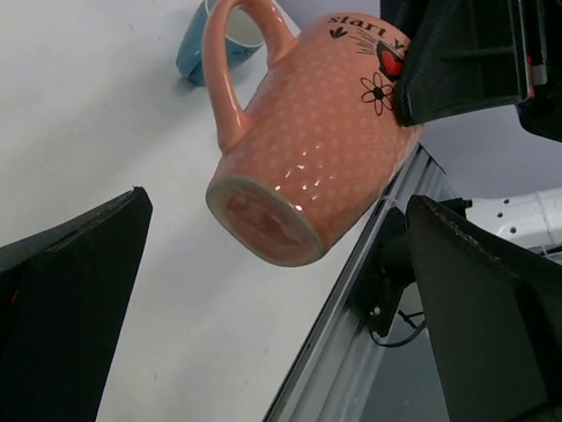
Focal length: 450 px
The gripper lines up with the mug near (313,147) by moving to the right.
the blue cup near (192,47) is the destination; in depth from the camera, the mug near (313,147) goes farther
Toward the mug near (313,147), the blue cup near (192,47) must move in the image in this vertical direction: down.
